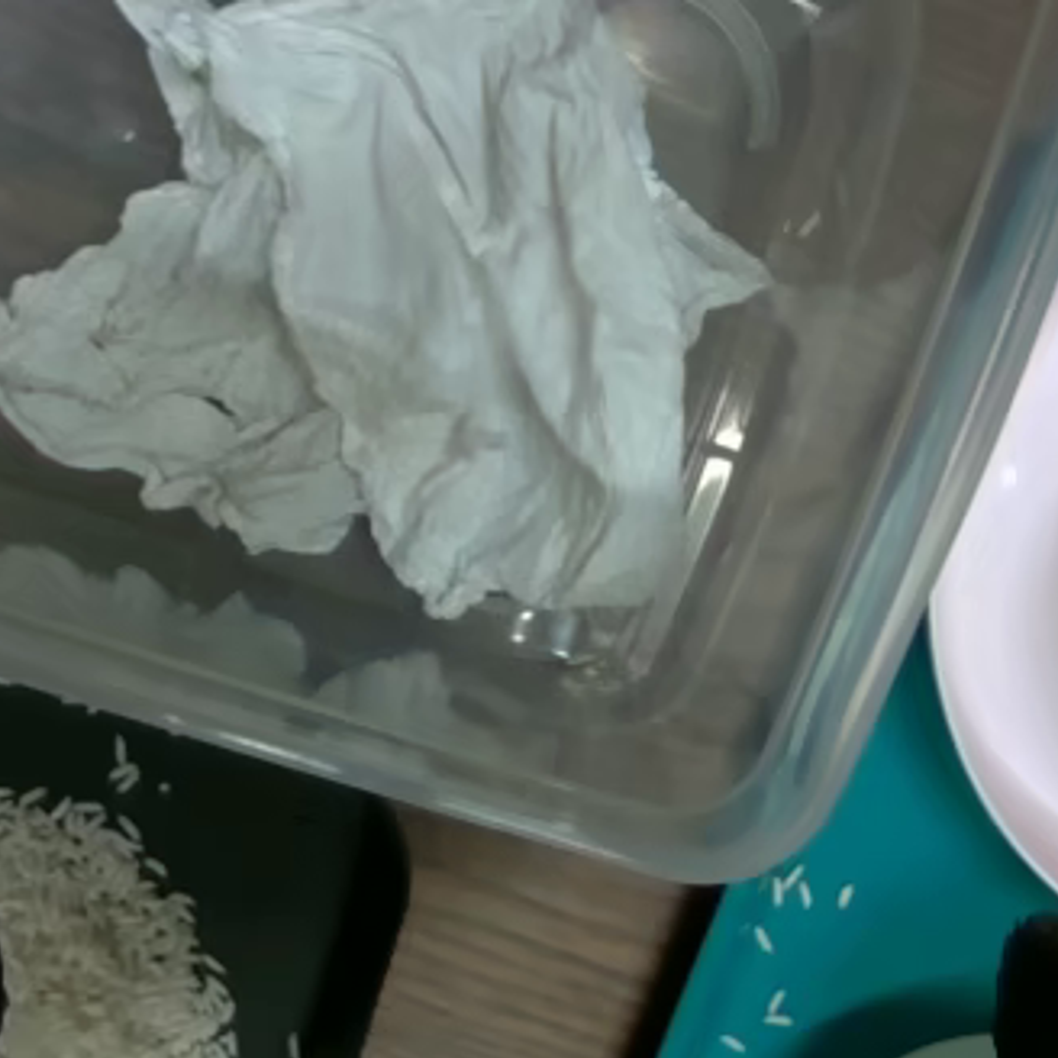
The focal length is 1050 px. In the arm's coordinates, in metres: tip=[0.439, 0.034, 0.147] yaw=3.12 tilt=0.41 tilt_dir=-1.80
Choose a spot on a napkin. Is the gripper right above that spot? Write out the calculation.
Napkin: at (404, 291)
Where the gripper would land: (455, 768)
Gap right in the picture ~ -0.009 m
Gap up in the picture ~ 0.085 m
Picture right, in the arm's axes = (cos(yaw), sin(yaw)) = (cos(3.12), sin(3.12)) = (-1.000, 0.022)
Picture up, in the arm's axes = (-sin(yaw), cos(yaw)) = (-0.022, -1.000)
Move = gap right * picture right + gap up * picture up = -0.009 * (-1.000, 0.022) + 0.085 * (-0.022, -1.000) = (0.007, -0.085) m
Target = tip + move = (0.439, 0.034) + (0.007, -0.085) = (0.446, -0.051) m
Distance to move = sqrt(0.007**2 + (-0.085)**2) = 0.085 m
Lined up (within 0.02 m)? 0.085 >= 0.02, so no
